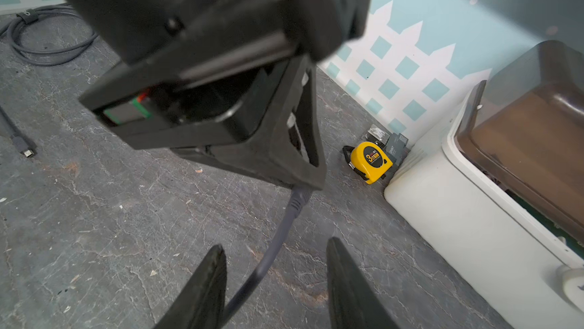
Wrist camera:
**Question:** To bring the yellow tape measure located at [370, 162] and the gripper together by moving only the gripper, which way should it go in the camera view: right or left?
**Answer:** Right

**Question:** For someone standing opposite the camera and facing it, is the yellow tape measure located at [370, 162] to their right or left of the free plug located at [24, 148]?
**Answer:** Left

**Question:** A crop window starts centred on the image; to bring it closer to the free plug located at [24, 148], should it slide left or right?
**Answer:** Left

